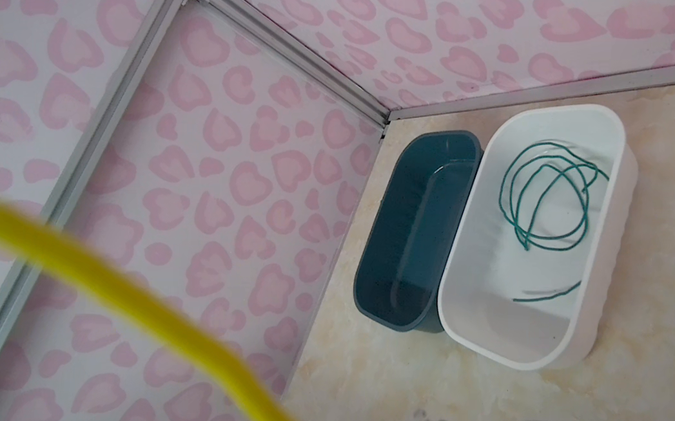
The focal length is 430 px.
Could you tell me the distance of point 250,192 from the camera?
2.632 feet

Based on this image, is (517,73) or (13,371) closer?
(517,73)

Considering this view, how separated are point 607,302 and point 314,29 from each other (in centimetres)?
57.6

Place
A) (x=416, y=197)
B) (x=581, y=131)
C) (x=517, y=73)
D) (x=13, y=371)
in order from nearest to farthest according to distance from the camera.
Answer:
1. (x=581, y=131)
2. (x=517, y=73)
3. (x=416, y=197)
4. (x=13, y=371)

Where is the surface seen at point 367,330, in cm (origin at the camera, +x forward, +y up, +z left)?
(64.5, -16.6, -5.1)

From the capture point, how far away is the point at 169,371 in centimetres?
77.3

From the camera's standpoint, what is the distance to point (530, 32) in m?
0.472

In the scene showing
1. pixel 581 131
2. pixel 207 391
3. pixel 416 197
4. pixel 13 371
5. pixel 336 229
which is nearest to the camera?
pixel 581 131

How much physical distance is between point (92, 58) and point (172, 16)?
120 millimetres

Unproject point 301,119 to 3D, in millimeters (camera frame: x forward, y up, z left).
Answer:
(830, 159, 58)

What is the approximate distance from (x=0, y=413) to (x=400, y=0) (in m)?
0.737

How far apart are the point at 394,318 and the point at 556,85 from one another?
0.359 m

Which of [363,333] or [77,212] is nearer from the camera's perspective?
[363,333]

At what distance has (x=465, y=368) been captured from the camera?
47.4cm

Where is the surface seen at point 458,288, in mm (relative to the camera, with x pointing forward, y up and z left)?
(465, -81, -137)

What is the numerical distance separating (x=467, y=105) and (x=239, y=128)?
388 millimetres

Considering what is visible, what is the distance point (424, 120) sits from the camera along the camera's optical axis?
726mm

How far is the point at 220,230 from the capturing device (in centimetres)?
78.7

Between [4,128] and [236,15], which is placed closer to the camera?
[4,128]

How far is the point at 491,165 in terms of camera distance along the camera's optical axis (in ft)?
1.560

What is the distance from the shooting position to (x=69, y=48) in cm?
67.3

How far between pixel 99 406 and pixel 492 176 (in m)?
0.661

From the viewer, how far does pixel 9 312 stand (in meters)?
0.641
